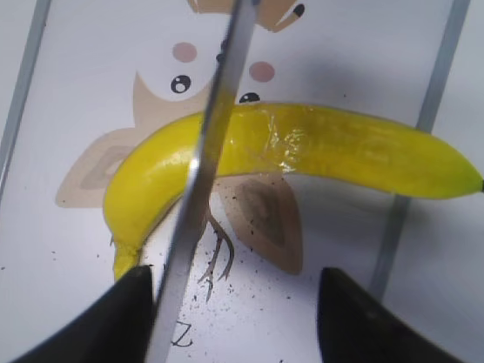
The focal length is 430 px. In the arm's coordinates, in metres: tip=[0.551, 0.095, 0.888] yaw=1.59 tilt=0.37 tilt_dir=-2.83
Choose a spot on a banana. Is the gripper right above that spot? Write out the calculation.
Banana: pixel (385, 156)
Where the gripper would land: (255, 247)
Offset right in the picture ≈ 0.059 m
Offset up in the picture ≈ 0.047 m
Picture right, in the arm's axes = (cos(yaw), sin(yaw)) = (cos(1.59), sin(1.59)) = (-0.019, 1.000)
Picture up, in the arm's axes = (-sin(yaw), cos(yaw)) = (-1.000, -0.019)
Move = offset right × picture right + offset up × picture up = 0.059 × (-0.019, 1.000) + 0.047 × (-1.000, -0.019) = (-0.048, 0.058) m
New position = tip + move = (0.551, 0.095) + (-0.048, 0.058) = (0.503, 0.153) m
Distance to move = √((-0.048)² + 0.058²) = 0.075 m
Lined up (within 0.02 m)? 0.075 ≥ 0.02, so no
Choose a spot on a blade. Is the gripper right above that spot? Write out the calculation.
Blade: pixel (205, 160)
Where the gripper would land: (255, 247)
Offset right in the picture ≈ -0.022 m
Offset up in the picture ≈ 0.045 m
Picture right, in the arm's axes = (cos(yaw), sin(yaw)) = (cos(1.59), sin(1.59)) = (-0.019, 1.000)
Picture up, in the arm's axes = (-sin(yaw), cos(yaw)) = (-1.000, -0.019)
Move = offset right × picture right + offset up × picture up = -0.022 × (-0.019, 1.000) + 0.045 × (-1.000, -0.019) = (-0.045, -0.023) m
New position = tip + move = (0.551, 0.095) + (-0.045, -0.023) = (0.506, 0.072) m
Distance to move = √((-0.045)² + (-0.023)²) = 0.051 m
Lined up (within 0.02 m)? 0.051 ≥ 0.02, so no
